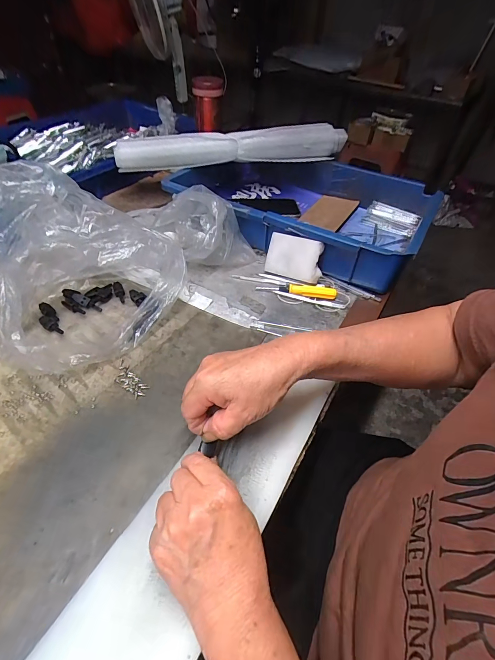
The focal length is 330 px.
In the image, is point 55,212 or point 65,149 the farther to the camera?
point 65,149

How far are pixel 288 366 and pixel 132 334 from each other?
22.8 cm

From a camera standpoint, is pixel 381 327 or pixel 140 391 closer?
pixel 381 327

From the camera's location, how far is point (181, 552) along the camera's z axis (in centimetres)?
22.1

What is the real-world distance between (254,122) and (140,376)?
7.347 ft

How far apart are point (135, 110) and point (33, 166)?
0.606 m

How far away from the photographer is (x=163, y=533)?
0.227 metres

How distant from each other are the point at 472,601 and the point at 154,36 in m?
1.934

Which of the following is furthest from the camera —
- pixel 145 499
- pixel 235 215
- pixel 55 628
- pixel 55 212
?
pixel 235 215

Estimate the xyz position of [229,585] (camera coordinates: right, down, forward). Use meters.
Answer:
(-0.011, 0.163, 0.213)

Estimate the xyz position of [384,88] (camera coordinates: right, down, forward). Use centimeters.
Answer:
(59.3, -104.6, 144.6)

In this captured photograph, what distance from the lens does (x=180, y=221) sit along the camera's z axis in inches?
20.36

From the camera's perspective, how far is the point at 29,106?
1531 millimetres

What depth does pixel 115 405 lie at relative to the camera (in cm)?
35.3

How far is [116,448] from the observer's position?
32.2 centimetres

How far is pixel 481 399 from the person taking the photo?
235 mm

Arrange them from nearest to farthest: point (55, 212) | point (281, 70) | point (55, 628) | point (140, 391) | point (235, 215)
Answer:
point (55, 628) < point (140, 391) < point (55, 212) < point (235, 215) < point (281, 70)

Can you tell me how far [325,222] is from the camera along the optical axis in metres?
0.615

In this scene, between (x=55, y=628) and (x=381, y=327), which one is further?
(x=381, y=327)

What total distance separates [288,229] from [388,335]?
254mm

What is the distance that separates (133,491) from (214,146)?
56.0 centimetres

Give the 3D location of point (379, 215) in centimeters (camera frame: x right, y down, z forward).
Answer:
(25.5, -22.1, 64.1)

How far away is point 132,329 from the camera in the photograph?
415 mm
